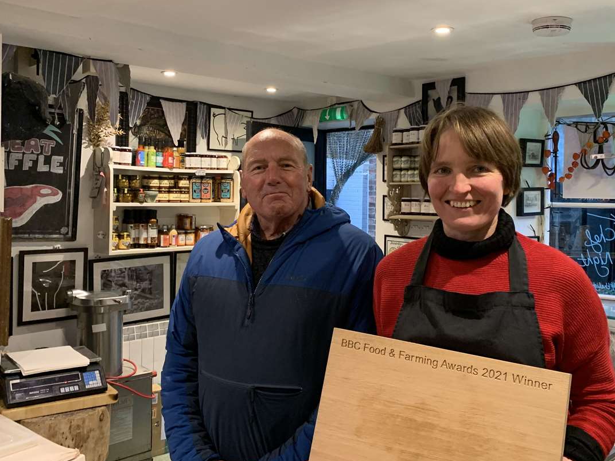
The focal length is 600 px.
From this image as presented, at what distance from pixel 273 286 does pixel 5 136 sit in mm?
2188

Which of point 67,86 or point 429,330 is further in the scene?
point 67,86

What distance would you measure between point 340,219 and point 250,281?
0.31m

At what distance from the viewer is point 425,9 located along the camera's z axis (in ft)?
9.00

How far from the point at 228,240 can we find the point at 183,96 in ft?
10.8

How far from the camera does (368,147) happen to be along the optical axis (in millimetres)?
4773

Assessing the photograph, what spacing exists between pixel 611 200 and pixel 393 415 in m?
3.58

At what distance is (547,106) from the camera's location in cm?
372

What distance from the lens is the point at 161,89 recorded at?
15.1 ft

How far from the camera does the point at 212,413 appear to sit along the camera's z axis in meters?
1.65

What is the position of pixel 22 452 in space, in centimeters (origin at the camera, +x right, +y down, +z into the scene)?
(-86, 67, 189)

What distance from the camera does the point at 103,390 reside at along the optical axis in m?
2.66

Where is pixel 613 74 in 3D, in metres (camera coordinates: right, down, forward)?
(1.78, -0.91, 3.42)

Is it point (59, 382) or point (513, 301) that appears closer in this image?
point (513, 301)

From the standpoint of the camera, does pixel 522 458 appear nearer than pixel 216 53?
Yes

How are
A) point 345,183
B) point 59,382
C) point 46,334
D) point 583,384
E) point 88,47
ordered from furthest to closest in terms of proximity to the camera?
point 345,183, point 46,334, point 88,47, point 59,382, point 583,384

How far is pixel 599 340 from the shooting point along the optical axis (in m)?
1.16

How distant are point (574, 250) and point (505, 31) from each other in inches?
77.8

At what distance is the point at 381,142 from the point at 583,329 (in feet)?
12.1

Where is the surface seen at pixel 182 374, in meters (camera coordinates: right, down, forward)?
(-0.36, 0.41, 1.78)

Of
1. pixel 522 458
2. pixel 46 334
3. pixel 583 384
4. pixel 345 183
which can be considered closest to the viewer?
pixel 522 458

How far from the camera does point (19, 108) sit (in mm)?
3138

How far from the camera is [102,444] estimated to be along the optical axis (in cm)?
258
